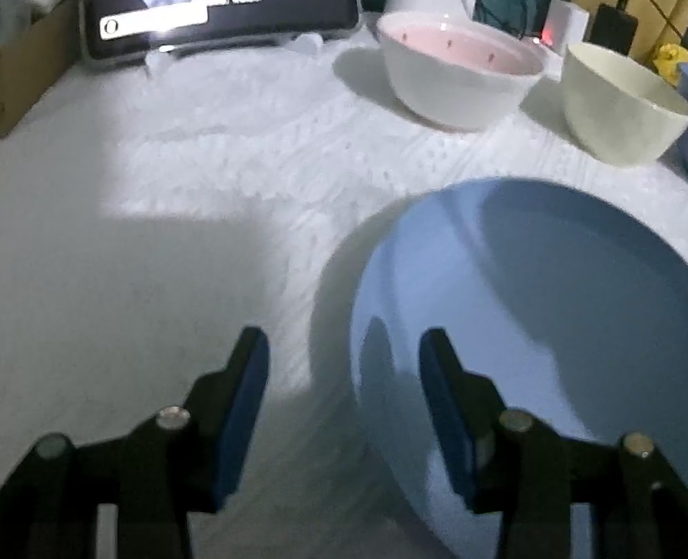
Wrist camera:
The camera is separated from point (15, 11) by 0.175 metres.
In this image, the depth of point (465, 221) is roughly 0.180 metres.
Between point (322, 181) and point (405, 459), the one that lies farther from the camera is point (322, 181).
